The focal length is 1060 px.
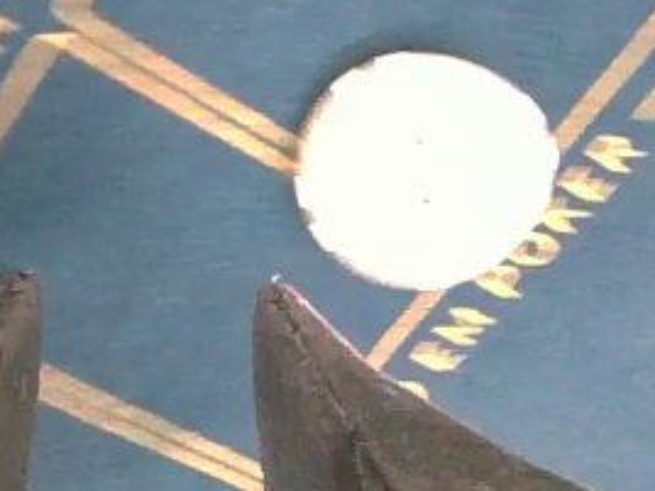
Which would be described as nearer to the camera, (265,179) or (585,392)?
(265,179)

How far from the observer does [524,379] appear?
22.6cm

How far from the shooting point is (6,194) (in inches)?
7.00

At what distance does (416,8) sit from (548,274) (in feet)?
0.206

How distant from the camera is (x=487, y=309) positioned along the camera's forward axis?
0.703 ft

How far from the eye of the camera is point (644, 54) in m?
0.194

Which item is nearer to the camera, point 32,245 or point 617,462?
point 32,245

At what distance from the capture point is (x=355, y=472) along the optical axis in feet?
0.271

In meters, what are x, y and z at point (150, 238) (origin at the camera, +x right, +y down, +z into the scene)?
(-0.032, -0.001, 0.189)

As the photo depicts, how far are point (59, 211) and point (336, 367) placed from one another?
8.9 centimetres

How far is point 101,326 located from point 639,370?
4.38 inches

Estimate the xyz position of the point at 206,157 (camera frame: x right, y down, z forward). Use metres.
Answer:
(-0.021, -0.015, 0.184)

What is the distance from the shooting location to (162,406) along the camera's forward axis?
208 millimetres

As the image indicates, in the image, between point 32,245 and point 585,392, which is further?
point 585,392

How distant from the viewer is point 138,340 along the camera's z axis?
0.653 feet

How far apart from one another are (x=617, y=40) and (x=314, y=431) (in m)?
0.122

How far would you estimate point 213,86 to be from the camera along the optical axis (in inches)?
6.99

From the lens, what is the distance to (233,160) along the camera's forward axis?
185 mm

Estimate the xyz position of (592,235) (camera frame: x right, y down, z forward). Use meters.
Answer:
(0.049, -0.002, 0.212)

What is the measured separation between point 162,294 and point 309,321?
3.03 inches
